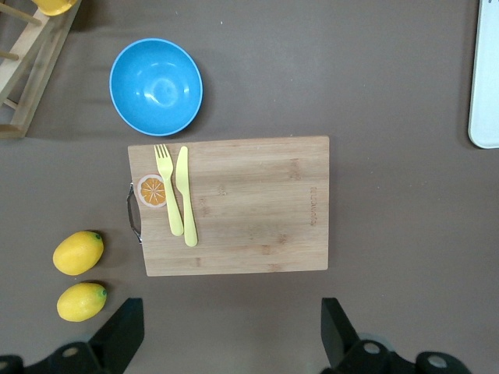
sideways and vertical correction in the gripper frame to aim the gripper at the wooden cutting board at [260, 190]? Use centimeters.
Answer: 2.4 right / 3.2 up
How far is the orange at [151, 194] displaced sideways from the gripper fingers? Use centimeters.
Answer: 16.0 left
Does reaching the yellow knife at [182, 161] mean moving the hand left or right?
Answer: left
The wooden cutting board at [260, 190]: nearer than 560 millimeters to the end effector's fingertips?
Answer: yes
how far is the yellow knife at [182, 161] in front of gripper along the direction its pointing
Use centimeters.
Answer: 34.1
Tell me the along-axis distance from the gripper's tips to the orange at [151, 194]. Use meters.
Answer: 0.348
